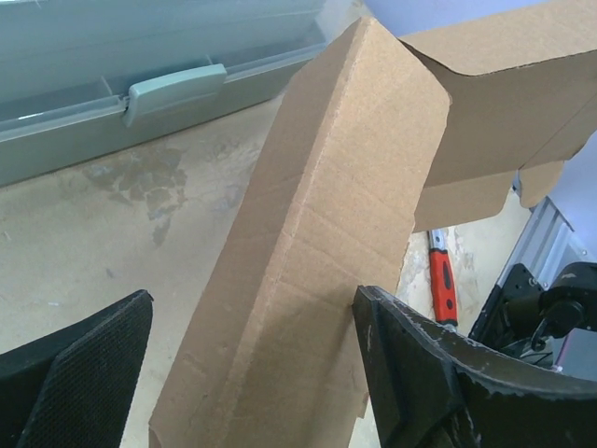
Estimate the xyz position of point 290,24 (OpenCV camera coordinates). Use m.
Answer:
(-0.008, -0.200, 0.402)

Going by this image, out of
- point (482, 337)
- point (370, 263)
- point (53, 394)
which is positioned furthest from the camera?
point (482, 337)

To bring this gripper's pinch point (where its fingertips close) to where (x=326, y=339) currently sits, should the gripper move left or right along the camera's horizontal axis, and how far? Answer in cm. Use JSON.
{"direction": "right", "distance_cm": 2.5}

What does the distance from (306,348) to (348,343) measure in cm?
2.0

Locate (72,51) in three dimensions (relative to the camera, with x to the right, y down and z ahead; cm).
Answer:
(-15.1, -11.5, 25.9)

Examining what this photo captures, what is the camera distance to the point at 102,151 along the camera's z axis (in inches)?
15.36

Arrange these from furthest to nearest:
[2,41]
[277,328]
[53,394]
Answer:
[2,41] > [277,328] > [53,394]

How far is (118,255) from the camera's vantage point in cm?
38.3

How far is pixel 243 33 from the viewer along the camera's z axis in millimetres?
354

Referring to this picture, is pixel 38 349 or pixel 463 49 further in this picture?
pixel 463 49

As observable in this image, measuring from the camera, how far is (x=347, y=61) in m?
0.15

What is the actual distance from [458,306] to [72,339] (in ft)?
1.88

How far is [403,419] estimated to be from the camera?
0.324ft

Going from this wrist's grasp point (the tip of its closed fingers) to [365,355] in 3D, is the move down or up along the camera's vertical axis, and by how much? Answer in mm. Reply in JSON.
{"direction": "down", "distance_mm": 19}

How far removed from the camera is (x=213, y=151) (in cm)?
47.3

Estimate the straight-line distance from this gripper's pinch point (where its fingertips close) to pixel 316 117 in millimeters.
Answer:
69

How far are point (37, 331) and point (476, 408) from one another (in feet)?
1.22

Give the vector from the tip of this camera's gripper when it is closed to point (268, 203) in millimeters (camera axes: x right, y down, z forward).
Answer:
(3, -33, 2)

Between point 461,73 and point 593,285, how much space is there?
40.5cm

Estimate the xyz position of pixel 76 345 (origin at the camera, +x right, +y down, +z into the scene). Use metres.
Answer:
(-0.050, 0.027, 0.087)

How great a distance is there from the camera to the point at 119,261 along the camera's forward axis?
382mm

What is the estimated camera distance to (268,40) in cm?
39.0

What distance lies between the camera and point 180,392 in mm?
136

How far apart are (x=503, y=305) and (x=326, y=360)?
560 mm

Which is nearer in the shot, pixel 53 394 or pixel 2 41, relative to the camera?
pixel 53 394

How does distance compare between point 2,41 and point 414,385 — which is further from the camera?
point 2,41

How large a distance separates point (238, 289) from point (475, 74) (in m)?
0.19
